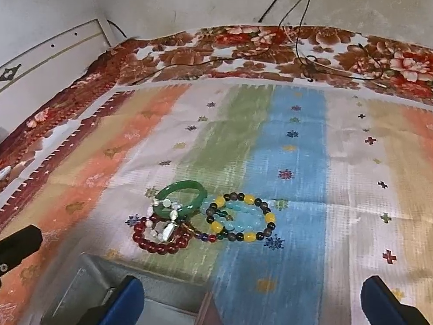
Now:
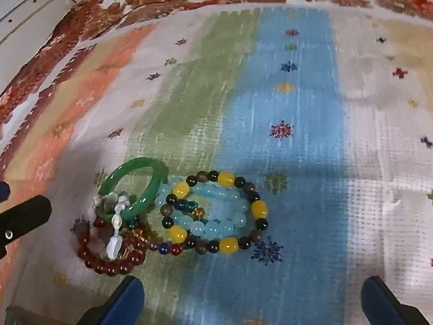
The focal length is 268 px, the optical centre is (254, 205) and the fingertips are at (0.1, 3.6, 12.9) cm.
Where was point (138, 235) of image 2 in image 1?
[187, 226]
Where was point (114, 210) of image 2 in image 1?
[172, 208]
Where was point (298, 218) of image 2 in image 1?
[294, 225]
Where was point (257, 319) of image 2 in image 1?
[267, 279]
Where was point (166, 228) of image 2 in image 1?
[209, 222]
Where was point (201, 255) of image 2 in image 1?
[231, 242]
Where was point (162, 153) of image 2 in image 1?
[203, 181]
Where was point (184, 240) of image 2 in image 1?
[220, 231]
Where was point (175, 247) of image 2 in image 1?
[212, 236]
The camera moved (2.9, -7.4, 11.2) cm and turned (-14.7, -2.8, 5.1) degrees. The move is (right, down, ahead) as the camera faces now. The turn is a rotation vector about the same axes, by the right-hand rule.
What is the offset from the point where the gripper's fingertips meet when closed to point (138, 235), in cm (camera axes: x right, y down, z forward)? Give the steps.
Same point in image 1: (187, 226)
Lens distortion: large, but it mostly cancels out here
With the camera's turn undone = (187, 226) rotated by (14.7, 2.8, -5.1) degrees = (199, 162)
Shift in y = 162 - 235 = -73 px
Pixels from centre = 162 - 205 = -43 px
Depth = (focal length × move down - pixels from centre × move ahead) / shift = (268 × (-7.4) - (-43) × 11.2) / (-73) = (-1983.2 - (-481.6)) / (-73) = -1501.6 / (-73) = 20.6 cm
Right of the camera ≈ -9.6 cm
Down from the camera ≈ 2.4 cm
From the fingertips = (right, down, depth) - fingertips = (-9.6, 2.4, 20.6) - (0.1, 3.6, 12.9) = (-9.7, -1.2, 7.7) cm
Would closing now pinch that exact spot? no
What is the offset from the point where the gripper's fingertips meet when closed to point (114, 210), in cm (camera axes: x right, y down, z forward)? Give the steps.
Same point in image 1: (172, 208)
Lens distortion: too large to triangulate
Depth ≈ 20.5 cm
Right of the camera ≈ -11.8 cm
Down from the camera ≈ 0.4 cm
From the fingertips = (right, down, depth) - fingertips = (-11.8, 0.4, 20.5) - (0.1, 3.6, 12.9) = (-11.9, -3.2, 7.6) cm
Would closing now pinch that exact spot? no
